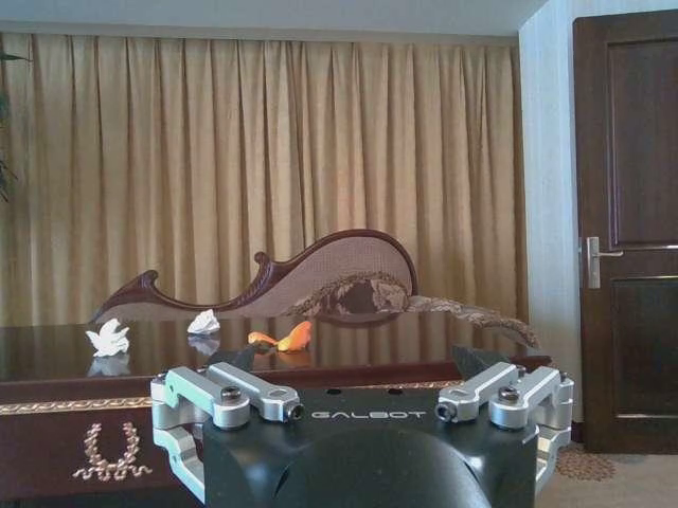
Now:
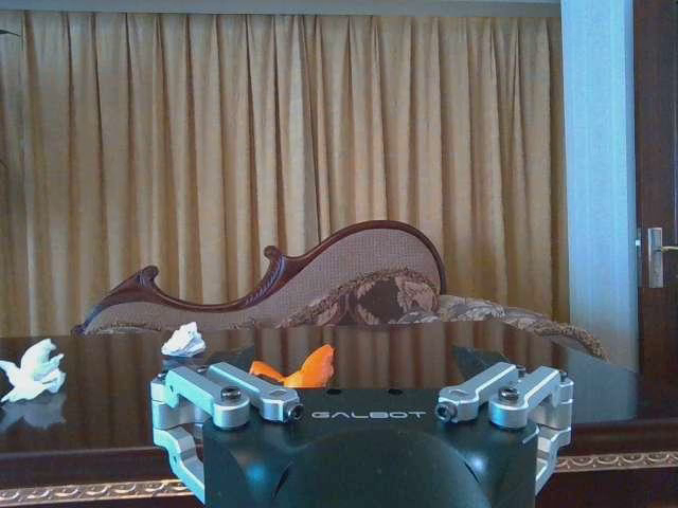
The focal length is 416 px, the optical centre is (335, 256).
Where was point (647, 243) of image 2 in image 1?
[587, 251]
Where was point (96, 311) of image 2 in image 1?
[102, 311]
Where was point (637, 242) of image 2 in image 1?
[579, 250]
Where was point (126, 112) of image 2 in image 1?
[126, 128]
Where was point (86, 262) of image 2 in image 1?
[87, 267]
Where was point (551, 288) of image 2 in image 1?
[515, 290]
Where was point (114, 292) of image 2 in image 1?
[119, 294]
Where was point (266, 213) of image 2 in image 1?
[255, 221]
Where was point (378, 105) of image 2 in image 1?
[358, 123]
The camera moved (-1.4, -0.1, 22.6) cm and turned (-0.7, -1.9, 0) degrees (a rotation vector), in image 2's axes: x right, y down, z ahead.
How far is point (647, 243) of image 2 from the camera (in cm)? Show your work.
Same point in image 1: (587, 251)
Lens distortion: small
Corrected for the turn = (587, 251) rotated by (0.7, 1.9, 0) degrees = (606, 246)
Parallax in x = 606 - 647 = -41 px
Pixels from centre = 606 - 335 = 271 px
Depth = (focal length * move right - pixels from centre * move ahead) / parallax = (416 * (-1.4) - 271 * 22.6) / (-41) = (-582.4 - 6124.6) / (-41) = -6707 / (-41) = 163.6 cm
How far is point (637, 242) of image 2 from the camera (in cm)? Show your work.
Same point in image 1: (579, 250)
Lens distortion: small
Corrected for the turn = (579, 250) rotated by (0.7, 1.9, 0) degrees = (598, 245)
Parallax in x = 598 - 637 = -39 px
Pixels from centre = 598 - 335 = 263 px
Depth = (focal length * move right - pixels from centre * move ahead) / parallax = (416 * (-1.4) - 263 * 22.6) / (-39) = (-582.4 - 5943.8) / (-39) = -6526.2 / (-39) = 167.3 cm
